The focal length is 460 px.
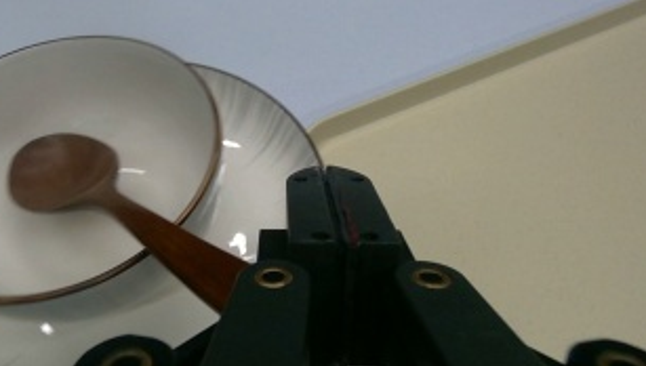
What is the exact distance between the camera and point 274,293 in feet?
0.224

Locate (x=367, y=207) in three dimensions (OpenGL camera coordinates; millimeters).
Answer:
(8, -5, -92)

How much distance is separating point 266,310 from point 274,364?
0.010 meters

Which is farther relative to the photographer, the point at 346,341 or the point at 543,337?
the point at 543,337

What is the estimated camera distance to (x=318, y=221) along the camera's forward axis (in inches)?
3.41

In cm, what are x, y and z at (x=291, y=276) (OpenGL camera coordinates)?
(-0.5, -1.5, -7.2)

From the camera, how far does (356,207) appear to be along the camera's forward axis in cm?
9.2

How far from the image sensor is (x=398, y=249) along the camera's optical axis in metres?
0.080

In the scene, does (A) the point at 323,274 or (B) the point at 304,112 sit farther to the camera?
(B) the point at 304,112

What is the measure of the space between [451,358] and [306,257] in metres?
0.031

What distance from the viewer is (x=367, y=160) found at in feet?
0.932

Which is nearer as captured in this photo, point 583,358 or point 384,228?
point 583,358

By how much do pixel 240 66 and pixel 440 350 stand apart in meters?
0.283

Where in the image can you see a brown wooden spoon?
(59, 171)

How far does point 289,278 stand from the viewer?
7.2cm

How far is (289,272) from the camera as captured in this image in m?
0.073

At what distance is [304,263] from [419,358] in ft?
0.081

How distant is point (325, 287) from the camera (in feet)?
0.264
